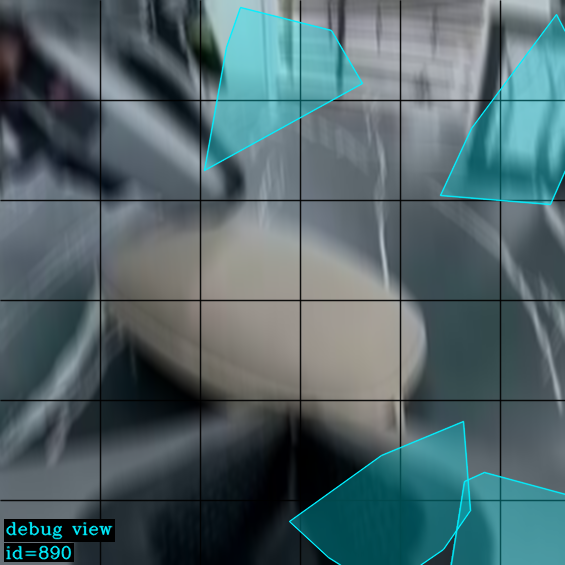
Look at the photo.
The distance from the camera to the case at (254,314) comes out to thirteen centimetres.
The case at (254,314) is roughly seven centimetres across.
